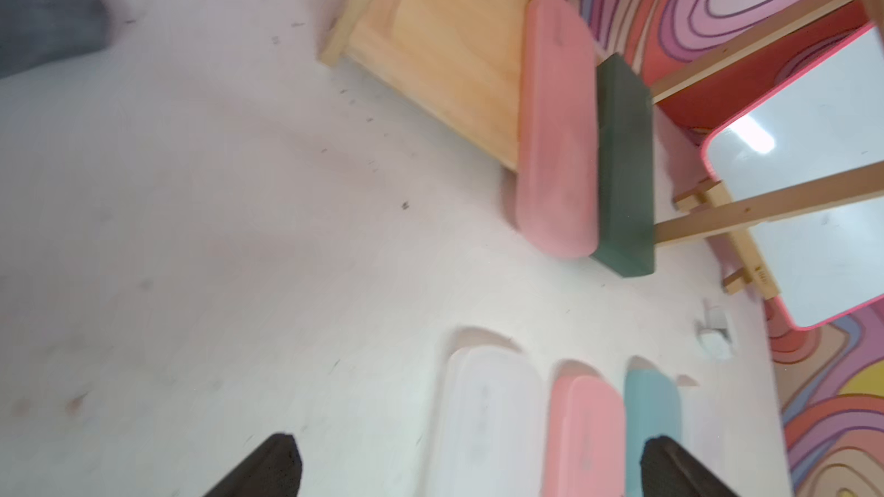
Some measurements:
Q: moving the dark green case near (625, 102) right: does that increase its distance from the gripper? Write 1 for yes and 0 for no.
A: 1
Q: Which side of the frame must the pink case near (559, 106) be shifted toward so it is in line with the gripper?
A: Left
Q: Should the gripper move down or up in the image to stay away from the pink case near (559, 106)?
A: Down
